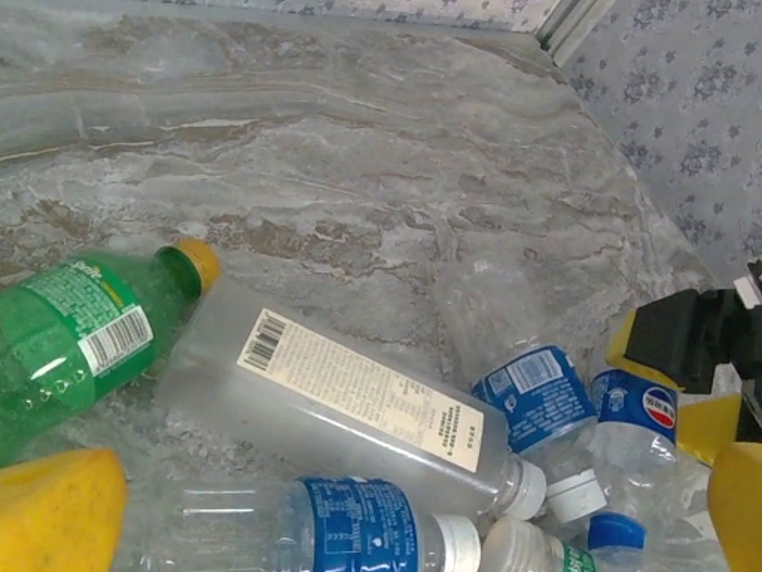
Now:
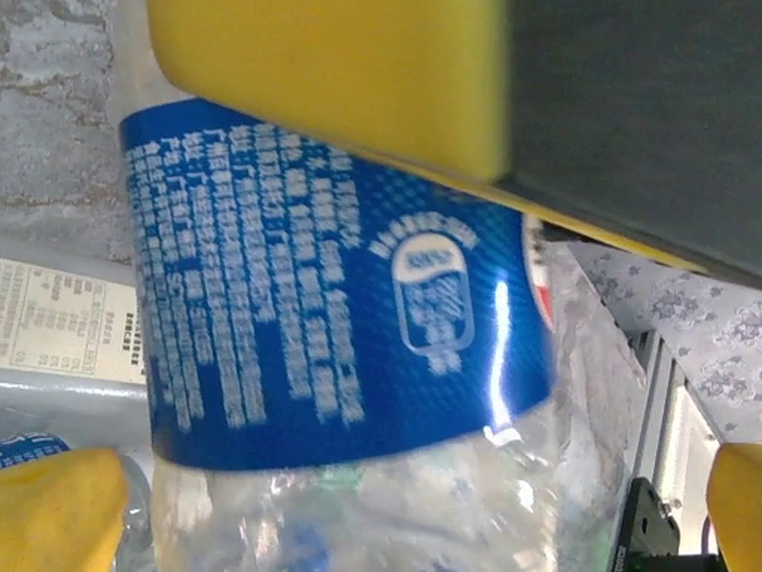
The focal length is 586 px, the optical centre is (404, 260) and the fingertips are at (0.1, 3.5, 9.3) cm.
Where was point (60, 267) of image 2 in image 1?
[409, 375]
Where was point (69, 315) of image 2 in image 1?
[411, 405]
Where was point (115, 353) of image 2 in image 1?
[433, 436]
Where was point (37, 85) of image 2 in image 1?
[393, 267]
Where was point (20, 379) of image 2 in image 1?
[383, 438]
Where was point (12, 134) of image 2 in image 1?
[376, 297]
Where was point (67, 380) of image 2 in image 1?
[406, 446]
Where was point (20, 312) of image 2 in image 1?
[387, 397]
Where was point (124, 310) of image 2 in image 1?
[441, 409]
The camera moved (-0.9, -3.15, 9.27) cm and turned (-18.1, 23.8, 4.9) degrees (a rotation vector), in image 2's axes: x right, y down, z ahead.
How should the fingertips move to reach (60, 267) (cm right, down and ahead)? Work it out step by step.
Match in image 1: (409, 375)
Lens distortion: small
Corrected for the turn = (409, 375) rotated by (18.1, -23.8, -4.9) degrees = (154, 198)
Disparity in x = 154 - 60 = 94 px
Pixels from centre = 154 - 404 = -250 px
Depth = (focal length · move right - pixels from centre · move ahead) / disparity = (586 · (-0.9) - (-250) · 9.27) / 94 = (-527.4 - (-2317.5)) / 94 = 1790.1 / 94 = 19.0 cm
Right of the camera = (x - centre x) · depth / focal length = (60 - 404) · 19.0 / 586 = -11.2 cm
Down from the camera = (y - centre y) · depth / focal length = (267 - 260) · 19.0 / 586 = 0.2 cm
From the fingertips = (right, down, depth) - fingertips = (-11.2, 0.2, 19.0) - (0.1, 3.5, 9.3) = (-11.3, -3.3, 9.7) cm
Between the fingers? no
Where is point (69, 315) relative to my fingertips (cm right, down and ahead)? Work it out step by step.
Match in image 1: (411, 405)
Lens distortion: small
Corrected for the turn = (411, 405) rotated by (18.1, -23.8, -4.9) degrees = (161, 228)
Disparity in x = 161 - 69 = 92 px
Pixels from centre = 161 - 404 = -243 px
Depth = (focal length · move right - pixels from centre · move ahead) / disparity = (586 · (-0.9) - (-243) · 9.27) / 92 = (-527.4 - (-2252.61)) / 92 = 1725.21 / 92 = 18.8 cm
Right of the camera = (x - centre x) · depth / focal length = (69 - 404) · 18.8 / 586 = -10.7 cm
Down from the camera = (y - centre y) · depth / focal length = (315 - 260) · 18.8 / 586 = 1.8 cm
From the fingertips = (right, down, depth) - fingertips = (-10.7, 1.8, 18.8) - (0.1, 3.5, 9.3) = (-10.8, -1.7, 9.5) cm
Between the fingers? no
